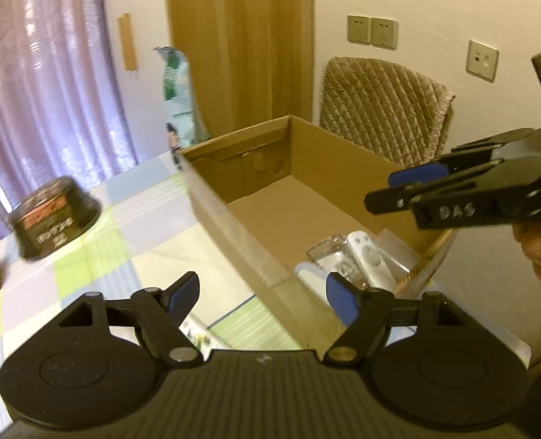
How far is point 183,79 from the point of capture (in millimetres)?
399

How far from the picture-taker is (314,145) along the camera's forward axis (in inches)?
17.41

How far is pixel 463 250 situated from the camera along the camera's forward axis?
710 millimetres

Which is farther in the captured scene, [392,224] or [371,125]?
[371,125]

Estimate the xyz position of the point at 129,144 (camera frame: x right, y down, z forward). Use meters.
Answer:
(-0.768, -0.406, 1.296)

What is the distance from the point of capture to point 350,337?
68mm

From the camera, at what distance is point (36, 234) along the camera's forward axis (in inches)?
14.04

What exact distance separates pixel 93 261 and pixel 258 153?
1.111 ft

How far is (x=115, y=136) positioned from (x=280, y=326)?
1360 millimetres

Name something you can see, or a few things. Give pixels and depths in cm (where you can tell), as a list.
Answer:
- clear plastic packet (328, 253)
- white remote (370, 256)
- big open cardboard box (306, 211): 46.2 cm

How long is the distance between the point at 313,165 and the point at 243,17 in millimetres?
480

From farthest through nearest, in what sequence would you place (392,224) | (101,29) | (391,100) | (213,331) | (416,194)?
1. (101,29)
2. (391,100)
3. (392,224)
4. (213,331)
5. (416,194)

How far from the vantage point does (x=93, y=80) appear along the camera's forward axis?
0.984 m

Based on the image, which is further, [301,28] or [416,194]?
[301,28]

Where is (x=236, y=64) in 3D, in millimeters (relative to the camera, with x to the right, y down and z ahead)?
(-92, -422, 652)

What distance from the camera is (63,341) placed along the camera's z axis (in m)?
0.052

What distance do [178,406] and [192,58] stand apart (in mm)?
698

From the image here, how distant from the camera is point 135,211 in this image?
1.555 feet
